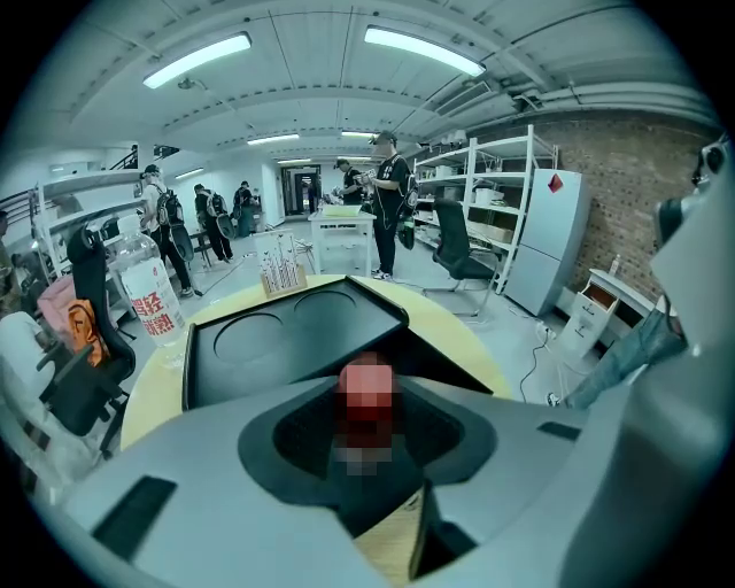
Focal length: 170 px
range to the spot at (269,165):
444 centimetres
range to the spot at (484,293):
192 centimetres
range to the spot at (333,149):
462 centimetres
